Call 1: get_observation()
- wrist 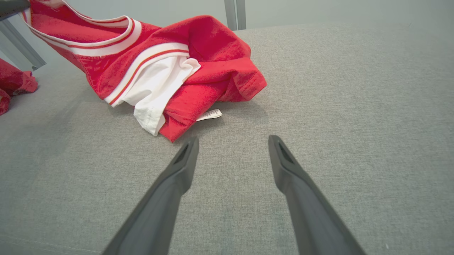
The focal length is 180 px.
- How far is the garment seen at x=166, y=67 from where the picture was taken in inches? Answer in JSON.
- {"estimate_in": 8.9}
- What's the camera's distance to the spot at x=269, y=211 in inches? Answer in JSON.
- {"estimate_in": 6.6}
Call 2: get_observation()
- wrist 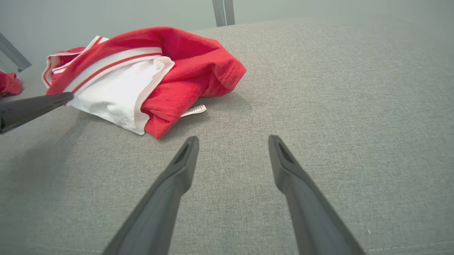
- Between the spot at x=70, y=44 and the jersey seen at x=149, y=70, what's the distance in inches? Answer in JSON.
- {"estimate_in": 33.9}
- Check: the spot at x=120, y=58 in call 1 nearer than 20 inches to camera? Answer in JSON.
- {"estimate": true}
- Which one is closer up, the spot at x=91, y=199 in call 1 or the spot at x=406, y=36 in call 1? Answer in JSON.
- {"estimate": "spot at x=91, y=199 in call 1"}
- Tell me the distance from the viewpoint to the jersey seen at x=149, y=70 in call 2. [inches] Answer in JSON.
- {"estimate_in": 8.8}
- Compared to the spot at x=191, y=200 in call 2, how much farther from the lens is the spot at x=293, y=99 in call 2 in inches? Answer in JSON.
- {"estimate_in": 2.0}
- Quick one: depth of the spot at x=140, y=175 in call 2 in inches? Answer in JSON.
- {"estimate_in": 7.8}
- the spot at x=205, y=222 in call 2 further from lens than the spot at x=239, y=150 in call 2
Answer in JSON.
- {"estimate": false}
